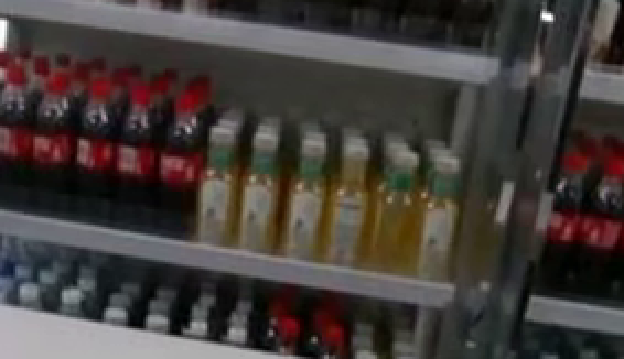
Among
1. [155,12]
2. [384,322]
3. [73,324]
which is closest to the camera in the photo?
[73,324]

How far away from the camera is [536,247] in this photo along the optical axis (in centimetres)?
105.8

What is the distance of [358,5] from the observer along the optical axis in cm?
119.0

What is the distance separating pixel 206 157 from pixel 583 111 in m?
0.762

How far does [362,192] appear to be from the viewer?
3.899 ft

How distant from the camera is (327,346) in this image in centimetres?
120.7

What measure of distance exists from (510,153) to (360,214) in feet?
0.818

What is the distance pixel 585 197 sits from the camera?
121.0cm

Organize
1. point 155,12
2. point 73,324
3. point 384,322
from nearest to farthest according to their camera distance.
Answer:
point 73,324 → point 155,12 → point 384,322

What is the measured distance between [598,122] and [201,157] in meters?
0.801

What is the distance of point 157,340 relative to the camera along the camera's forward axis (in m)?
0.644

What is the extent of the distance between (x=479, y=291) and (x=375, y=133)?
1.217 feet

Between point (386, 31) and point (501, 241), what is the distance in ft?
1.220

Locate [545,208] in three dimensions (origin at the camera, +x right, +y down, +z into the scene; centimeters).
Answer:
(32.3, 4.2, 105.5)

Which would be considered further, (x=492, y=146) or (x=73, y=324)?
(x=492, y=146)

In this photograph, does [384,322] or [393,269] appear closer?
[393,269]

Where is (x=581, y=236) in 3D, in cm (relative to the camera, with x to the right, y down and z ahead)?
(42.3, 9.3, 120.1)

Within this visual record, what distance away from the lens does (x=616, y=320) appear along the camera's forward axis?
3.901ft

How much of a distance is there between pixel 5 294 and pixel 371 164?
0.688 meters

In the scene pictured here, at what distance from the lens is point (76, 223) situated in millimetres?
1166

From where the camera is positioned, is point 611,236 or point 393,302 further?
point 393,302

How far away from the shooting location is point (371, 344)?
1.301m

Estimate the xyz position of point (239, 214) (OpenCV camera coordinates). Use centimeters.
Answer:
(-12.2, 5.9, 119.2)
